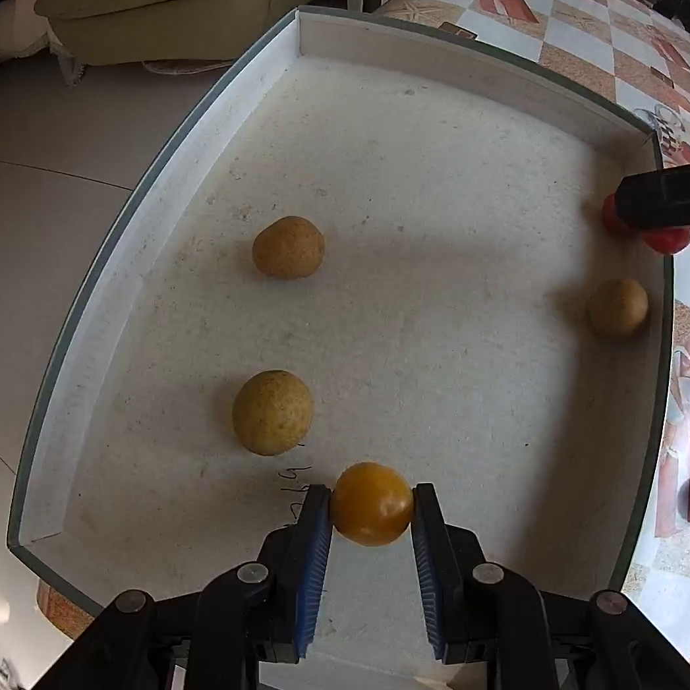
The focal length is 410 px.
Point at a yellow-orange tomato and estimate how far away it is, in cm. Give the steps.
Position in the image: (373, 495)
Opposite edges: (359, 543), (384, 466)
Size in pixels = √((384 - 359)² + (543 - 466)²) = 81 px
Physical size ≈ 2.3 cm
Distance from the camera = focal length · physical size / size in pixels = 410 · 2.3 / 81 = 11.6 cm
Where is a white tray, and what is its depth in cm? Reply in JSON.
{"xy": [453, 171], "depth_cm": 16.6}
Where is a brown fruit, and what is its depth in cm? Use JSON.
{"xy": [288, 249], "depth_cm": 13.1}
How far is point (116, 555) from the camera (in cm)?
13.1
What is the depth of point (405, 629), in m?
0.132
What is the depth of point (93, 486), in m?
0.136
